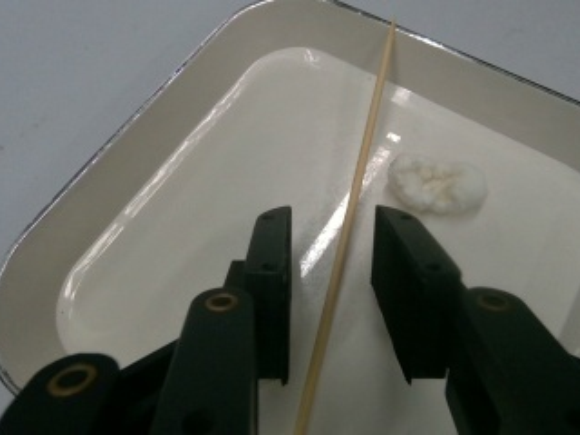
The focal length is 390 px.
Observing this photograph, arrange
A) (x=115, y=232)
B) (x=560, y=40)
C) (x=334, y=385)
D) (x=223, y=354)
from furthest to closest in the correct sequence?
(x=560, y=40) > (x=115, y=232) > (x=334, y=385) > (x=223, y=354)

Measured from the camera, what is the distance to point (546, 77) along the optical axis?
0.14 metres

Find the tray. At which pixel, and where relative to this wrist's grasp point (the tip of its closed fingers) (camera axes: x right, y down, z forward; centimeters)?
(180, 116), offset (-4.8, -4.2, 2.1)

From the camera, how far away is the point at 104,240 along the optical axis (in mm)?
126

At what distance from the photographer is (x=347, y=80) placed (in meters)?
0.14

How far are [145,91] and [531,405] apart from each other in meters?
0.15

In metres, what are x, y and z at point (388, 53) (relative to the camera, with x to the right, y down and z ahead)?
(0.034, -0.057, 0.135)

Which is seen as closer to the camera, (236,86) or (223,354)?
(223,354)

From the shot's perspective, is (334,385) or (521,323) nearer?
(521,323)

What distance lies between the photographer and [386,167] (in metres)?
0.13

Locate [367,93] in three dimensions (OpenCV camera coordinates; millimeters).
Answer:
(28, -45, 142)

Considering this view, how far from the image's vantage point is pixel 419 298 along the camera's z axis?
71 mm

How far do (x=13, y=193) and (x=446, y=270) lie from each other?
0.472 feet

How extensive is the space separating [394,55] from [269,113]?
0.05m

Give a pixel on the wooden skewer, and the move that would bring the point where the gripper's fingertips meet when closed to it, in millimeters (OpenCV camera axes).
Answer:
(357,182), offset (12, -19, 15)

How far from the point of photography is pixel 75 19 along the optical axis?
17.0cm

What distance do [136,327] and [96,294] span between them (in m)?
0.02

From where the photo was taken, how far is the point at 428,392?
104 millimetres

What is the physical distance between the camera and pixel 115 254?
0.12 m
